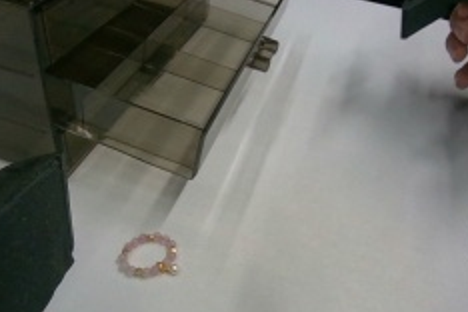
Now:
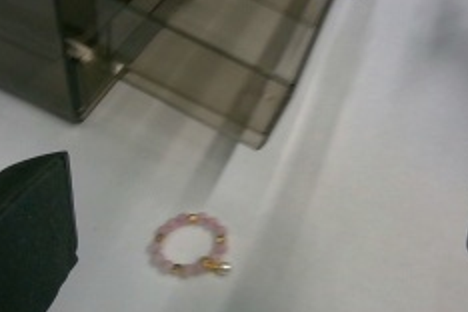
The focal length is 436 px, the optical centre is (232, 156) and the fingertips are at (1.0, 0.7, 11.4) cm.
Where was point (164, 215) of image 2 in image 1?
[129, 237]
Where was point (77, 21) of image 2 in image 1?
[61, 105]
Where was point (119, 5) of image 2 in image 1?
[88, 90]
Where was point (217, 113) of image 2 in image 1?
[172, 161]
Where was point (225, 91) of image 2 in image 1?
[177, 145]
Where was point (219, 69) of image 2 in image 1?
[173, 131]
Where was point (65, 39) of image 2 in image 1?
[52, 116]
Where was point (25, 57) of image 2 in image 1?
[24, 133]
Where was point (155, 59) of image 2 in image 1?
[124, 128]
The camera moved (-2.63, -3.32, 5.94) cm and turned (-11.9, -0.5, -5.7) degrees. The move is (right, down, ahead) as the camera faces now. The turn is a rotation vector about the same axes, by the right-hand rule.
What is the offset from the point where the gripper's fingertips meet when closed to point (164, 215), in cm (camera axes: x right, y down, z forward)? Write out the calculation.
Match in image 1: (129, 237)
Lens distortion: small
With the camera's turn undone = (129, 237) rotated by (11.9, 0.5, 5.7) degrees = (132, 135)
Parallax in y = 135 - 215 = -80 px
Pixels from centre = 135 - 156 = -21 px
Depth = (focal length × move down - pixels from centre × move ahead) / parallax = (436 × (-3.32) - (-21) × 5.94) / (-80) = (-1447.52 - (-124.74)) / (-80) = -1322.78 / (-80) = 16.5 cm
Right of the camera = (x - centre x) × depth / focal length = (164 - 232) × 16.5 / 436 = -2.6 cm
Down from the camera = (y - centre y) × depth / focal length = (215 - 156) × 16.5 / 436 = 2.2 cm
Offset = (right, down, depth) - fingertips = (-2.6, 2.2, 16.5) - (1.0, 0.7, 11.4) = (-3.6, 1.5, 5.1) cm
Would closing now pinch that exact spot? no
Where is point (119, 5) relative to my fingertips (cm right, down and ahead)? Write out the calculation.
Match in image 1: (88, 90)
Lens distortion: small
With the camera's turn undone = (88, 90) rotated by (11.9, 0.5, 5.7) degrees = (96, -22)
Parallax in y = -22 - 5 = -27 px
Pixels from centre = -22 - 156 = -178 px
Depth = (focal length × move down - pixels from centre × move ahead) / parallax = (436 × (-3.32) - (-178) × 5.94) / (-27) = (-1447.52 - (-1057.32)) / (-27) = -390.2 / (-27) = 14.5 cm
Right of the camera = (x - centre x) × depth / focal length = (119 - 232) × 14.5 / 436 = -3.8 cm
Down from the camera = (y - centre y) × depth / focal length = (5 - 156) × 14.5 / 436 = -5.0 cm
Offset = (right, down, depth) - fingertips = (-3.8, -5.0, 14.5) - (1.0, 0.7, 11.4) = (-4.8, -5.7, 3.1) cm
Would closing now pinch that exact spot? no
